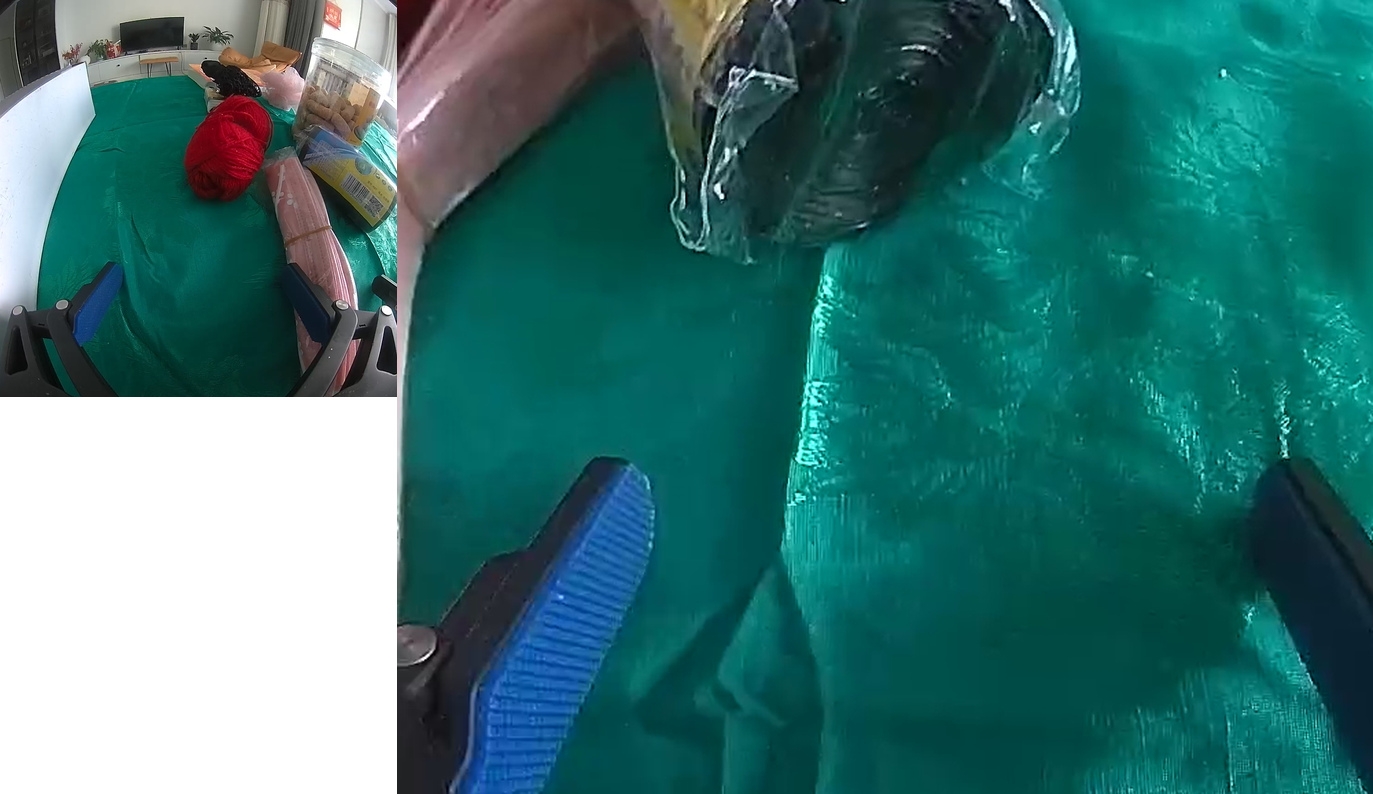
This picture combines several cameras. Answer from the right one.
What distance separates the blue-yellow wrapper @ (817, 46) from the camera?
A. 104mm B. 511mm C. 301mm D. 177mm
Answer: A.
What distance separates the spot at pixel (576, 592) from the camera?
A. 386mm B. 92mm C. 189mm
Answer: B.
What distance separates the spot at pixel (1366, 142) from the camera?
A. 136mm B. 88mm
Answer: A.
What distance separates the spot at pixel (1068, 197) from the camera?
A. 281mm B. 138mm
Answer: B.
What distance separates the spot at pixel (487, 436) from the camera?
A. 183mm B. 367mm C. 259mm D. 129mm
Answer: D.
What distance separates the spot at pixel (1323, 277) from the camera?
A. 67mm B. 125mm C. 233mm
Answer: B.
